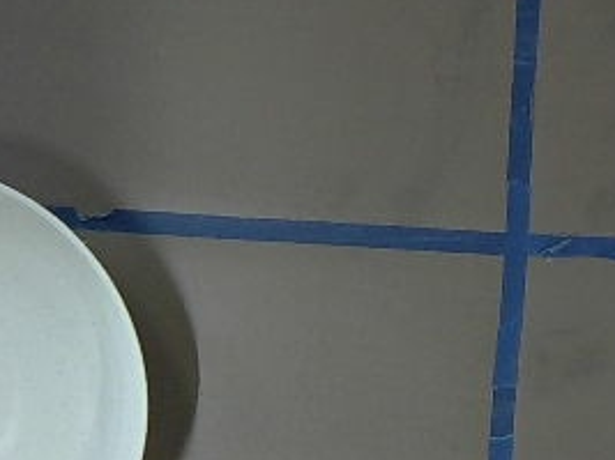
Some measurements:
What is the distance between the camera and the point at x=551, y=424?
455 mm
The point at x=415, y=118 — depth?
460 mm
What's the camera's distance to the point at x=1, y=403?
482 mm
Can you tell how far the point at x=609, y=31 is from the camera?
447 mm
